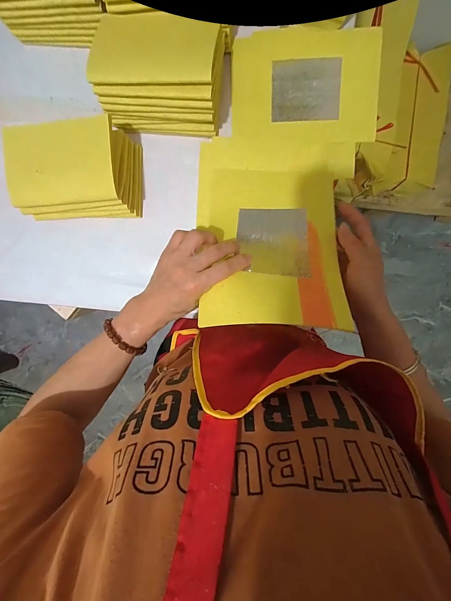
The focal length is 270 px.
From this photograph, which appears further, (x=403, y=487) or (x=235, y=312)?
(x=235, y=312)

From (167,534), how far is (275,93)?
544 mm

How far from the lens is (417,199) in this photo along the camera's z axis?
3.996 ft

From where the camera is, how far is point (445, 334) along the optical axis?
1.36m

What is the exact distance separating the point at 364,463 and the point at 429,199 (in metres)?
1.45

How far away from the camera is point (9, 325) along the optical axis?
1.46 m

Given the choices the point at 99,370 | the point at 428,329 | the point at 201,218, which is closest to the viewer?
the point at 99,370

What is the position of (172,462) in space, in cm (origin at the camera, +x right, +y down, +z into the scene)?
(-3.3, 10.1, 16.6)

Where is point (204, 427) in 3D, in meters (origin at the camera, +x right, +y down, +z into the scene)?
(-0.014, 0.085, 0.180)

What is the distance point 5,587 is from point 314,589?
15.5 centimetres

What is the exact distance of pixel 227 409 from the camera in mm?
189

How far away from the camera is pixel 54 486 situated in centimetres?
20.1

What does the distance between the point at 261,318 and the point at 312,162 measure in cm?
23.6

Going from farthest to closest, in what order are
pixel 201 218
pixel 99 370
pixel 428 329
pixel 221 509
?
pixel 428 329 > pixel 201 218 > pixel 99 370 > pixel 221 509

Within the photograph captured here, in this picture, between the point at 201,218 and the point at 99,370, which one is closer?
the point at 99,370

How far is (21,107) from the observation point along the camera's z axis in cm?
45.4

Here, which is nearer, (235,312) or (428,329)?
(235,312)

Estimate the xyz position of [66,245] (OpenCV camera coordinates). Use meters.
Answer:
(-0.294, -0.102, 0.496)

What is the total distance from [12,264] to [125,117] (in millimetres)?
329

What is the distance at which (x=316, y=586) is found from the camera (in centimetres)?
11.4

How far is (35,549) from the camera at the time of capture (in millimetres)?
157

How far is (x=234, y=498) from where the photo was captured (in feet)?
0.50

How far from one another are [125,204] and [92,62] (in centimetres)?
17.0
